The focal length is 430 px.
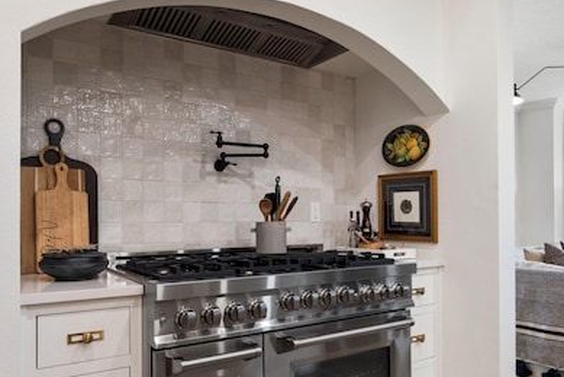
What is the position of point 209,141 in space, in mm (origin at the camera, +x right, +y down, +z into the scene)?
(-401, -251, 2363)

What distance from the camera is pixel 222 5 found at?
1.78m

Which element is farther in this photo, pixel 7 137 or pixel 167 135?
pixel 167 135

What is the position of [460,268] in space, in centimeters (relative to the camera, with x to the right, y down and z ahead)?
(90, 42, 229)

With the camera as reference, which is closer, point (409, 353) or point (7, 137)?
point (7, 137)

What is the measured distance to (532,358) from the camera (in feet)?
9.87

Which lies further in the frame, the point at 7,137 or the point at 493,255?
the point at 493,255

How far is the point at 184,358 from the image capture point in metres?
1.36

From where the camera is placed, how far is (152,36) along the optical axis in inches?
87.1

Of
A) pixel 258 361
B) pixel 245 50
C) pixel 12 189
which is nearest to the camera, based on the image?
pixel 12 189

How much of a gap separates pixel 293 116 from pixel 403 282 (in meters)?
1.20

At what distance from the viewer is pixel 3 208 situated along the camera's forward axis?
118 cm

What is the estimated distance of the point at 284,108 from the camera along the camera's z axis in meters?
2.70

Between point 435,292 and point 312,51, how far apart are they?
1.50 metres

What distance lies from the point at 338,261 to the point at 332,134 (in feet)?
3.82

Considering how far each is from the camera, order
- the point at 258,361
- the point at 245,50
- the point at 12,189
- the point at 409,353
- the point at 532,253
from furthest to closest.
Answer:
1. the point at 532,253
2. the point at 245,50
3. the point at 409,353
4. the point at 258,361
5. the point at 12,189

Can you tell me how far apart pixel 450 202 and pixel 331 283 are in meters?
0.94

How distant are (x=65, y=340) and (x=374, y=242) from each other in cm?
178

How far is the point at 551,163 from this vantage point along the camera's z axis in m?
6.17

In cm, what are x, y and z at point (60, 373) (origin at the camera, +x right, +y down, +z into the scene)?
(-68, 57, 123)

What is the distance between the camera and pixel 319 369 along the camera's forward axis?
1748mm

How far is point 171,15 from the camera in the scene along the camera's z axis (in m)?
2.05

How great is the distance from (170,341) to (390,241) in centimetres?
169
